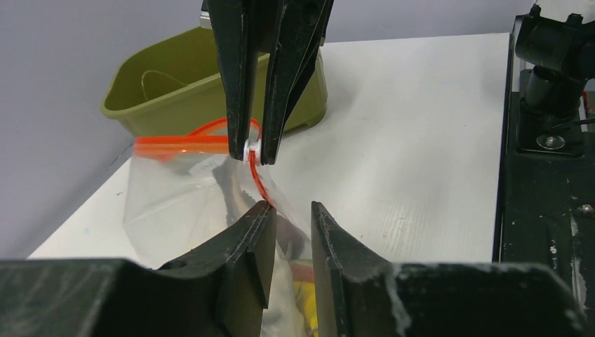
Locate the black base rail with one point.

x=548, y=176

